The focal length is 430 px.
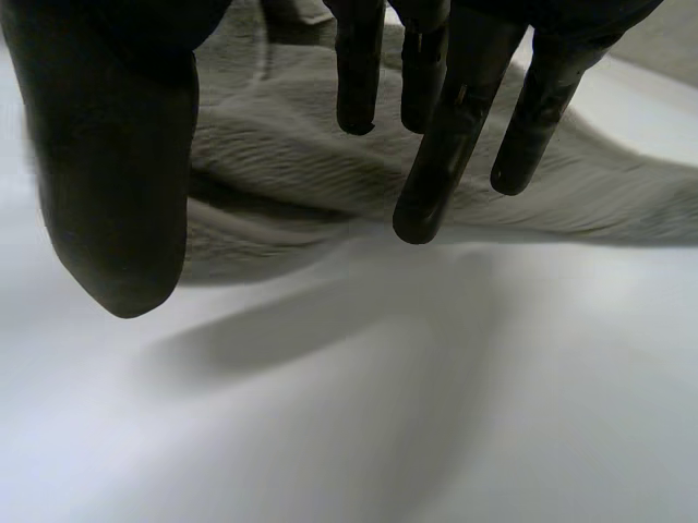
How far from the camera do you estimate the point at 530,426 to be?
0.155m

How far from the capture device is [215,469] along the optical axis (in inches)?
5.57

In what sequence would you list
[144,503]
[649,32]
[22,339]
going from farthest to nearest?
[649,32]
[22,339]
[144,503]

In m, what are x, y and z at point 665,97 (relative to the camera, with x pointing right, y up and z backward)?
(0.375, 0.188, -0.497)

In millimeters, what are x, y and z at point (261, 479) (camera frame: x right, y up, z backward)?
(-28, -73, -140)

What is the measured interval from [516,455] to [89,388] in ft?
0.509

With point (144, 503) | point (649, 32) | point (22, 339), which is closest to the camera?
point (144, 503)

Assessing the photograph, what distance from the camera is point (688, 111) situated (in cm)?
46.7

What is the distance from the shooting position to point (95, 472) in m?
0.139

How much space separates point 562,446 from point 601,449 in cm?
1.4

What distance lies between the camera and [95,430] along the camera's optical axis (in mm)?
147

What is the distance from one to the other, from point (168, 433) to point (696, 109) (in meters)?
0.610

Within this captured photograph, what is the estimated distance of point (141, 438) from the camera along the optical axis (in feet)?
0.480

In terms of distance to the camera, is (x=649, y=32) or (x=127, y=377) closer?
(x=127, y=377)

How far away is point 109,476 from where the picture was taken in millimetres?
138

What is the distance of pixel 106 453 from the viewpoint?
0.143 metres

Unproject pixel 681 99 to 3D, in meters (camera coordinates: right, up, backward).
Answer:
(0.394, 0.186, -0.499)

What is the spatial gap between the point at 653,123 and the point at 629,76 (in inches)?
7.40

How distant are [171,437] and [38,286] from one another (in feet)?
0.310

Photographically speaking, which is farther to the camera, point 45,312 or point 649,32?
point 649,32

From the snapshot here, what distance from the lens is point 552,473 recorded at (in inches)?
5.74
